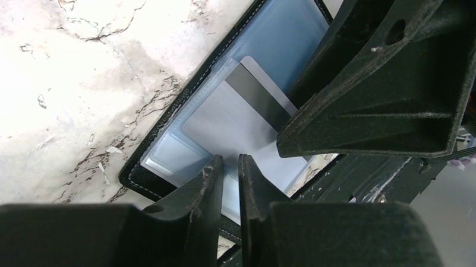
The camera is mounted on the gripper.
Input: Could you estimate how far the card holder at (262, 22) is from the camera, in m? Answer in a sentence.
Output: It's 0.152 m away.
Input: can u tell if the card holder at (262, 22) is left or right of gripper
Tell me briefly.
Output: right
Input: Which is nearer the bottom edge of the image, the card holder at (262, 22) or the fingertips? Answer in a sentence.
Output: The fingertips are closer to the bottom edge than the card holder at (262, 22).
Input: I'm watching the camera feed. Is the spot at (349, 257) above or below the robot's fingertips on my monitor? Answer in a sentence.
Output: In the image, the spot at (349, 257) is below the robot's fingertips.
